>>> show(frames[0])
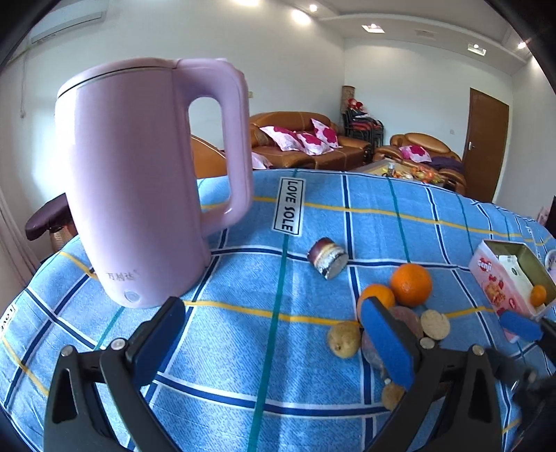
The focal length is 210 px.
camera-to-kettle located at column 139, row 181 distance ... 12.8 cm
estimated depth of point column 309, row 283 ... 20.3 cm
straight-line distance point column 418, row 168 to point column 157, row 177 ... 244.8 cm
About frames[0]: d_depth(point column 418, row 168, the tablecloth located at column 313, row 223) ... 153.4 cm
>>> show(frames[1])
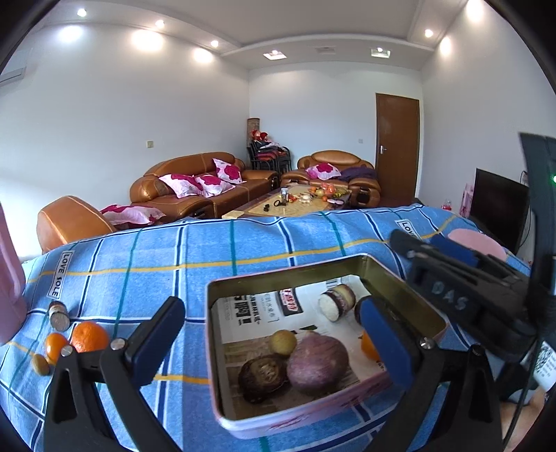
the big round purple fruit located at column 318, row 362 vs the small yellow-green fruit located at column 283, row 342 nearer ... the big round purple fruit
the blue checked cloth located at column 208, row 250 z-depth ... 28.3 cm
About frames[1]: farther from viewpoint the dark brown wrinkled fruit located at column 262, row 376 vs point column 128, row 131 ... point column 128, row 131
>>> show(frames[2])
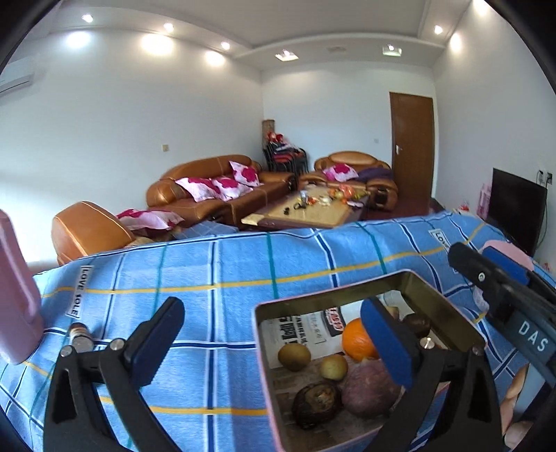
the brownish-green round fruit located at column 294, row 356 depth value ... 16.6 cm
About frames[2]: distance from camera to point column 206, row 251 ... 28.5 cm
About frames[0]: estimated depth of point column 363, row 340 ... 12.7 cm
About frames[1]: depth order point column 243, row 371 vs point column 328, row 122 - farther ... point column 328, row 122
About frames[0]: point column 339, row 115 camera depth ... 353.6 cm
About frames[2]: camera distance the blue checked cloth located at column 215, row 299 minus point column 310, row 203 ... -150.3 cm
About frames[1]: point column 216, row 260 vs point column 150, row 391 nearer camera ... point column 150, row 391
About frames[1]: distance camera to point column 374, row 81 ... 285.7 cm
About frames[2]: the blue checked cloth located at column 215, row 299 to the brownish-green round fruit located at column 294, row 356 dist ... 12.1 cm
